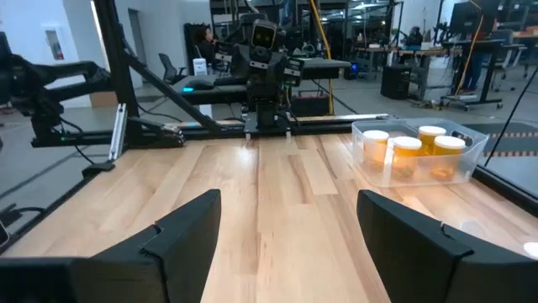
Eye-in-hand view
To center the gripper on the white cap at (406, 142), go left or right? right
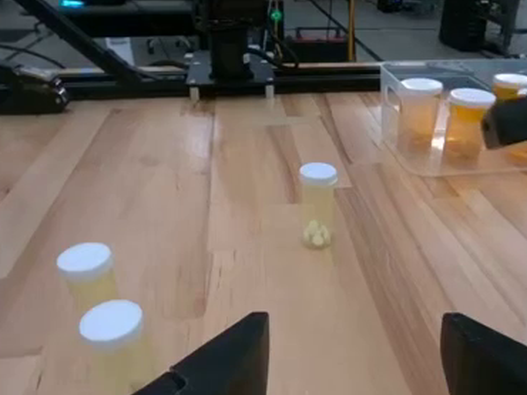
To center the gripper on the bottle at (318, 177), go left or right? left
